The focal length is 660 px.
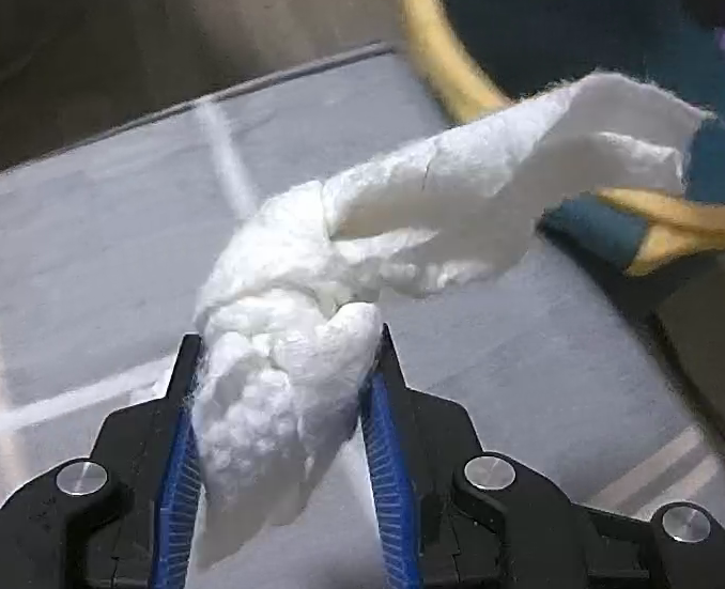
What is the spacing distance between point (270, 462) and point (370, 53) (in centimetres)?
25.5

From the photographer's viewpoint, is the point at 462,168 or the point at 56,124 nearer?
the point at 462,168

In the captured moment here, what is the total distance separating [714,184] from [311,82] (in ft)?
0.965

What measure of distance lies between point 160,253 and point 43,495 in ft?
0.612

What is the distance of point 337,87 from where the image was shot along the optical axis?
29.7cm

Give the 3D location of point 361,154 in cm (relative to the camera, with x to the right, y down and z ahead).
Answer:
(0.0, -6.1, 28.1)

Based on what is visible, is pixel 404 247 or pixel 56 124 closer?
pixel 404 247

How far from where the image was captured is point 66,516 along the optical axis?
71 mm

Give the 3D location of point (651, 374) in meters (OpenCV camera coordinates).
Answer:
(0.118, 0.036, 0.250)

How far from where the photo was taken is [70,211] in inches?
9.95

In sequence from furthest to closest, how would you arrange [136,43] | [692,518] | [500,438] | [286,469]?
[136,43], [500,438], [286,469], [692,518]

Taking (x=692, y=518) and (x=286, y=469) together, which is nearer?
(x=692, y=518)

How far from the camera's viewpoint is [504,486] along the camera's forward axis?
81 mm

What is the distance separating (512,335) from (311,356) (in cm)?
16.3

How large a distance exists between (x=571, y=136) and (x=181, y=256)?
17.5 centimetres

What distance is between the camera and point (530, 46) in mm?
435

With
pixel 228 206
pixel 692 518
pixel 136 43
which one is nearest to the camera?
pixel 692 518

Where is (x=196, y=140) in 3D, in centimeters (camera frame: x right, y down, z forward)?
(-7.2, -6.7, 27.5)

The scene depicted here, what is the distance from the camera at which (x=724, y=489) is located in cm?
22.9

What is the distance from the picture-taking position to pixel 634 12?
0.406 metres

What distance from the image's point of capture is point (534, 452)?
23.2 cm

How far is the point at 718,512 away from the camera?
0.225m

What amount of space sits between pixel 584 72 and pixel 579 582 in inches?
18.23
